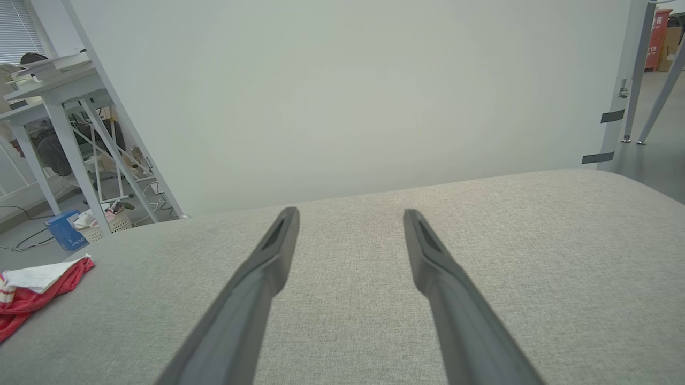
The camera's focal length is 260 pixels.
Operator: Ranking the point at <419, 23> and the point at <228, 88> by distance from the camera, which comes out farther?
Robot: the point at <228, 88>
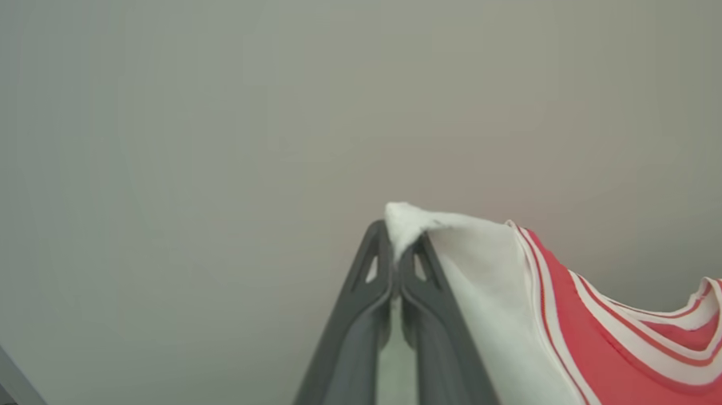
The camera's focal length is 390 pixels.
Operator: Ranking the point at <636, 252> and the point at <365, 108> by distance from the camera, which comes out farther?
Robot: the point at <636, 252>
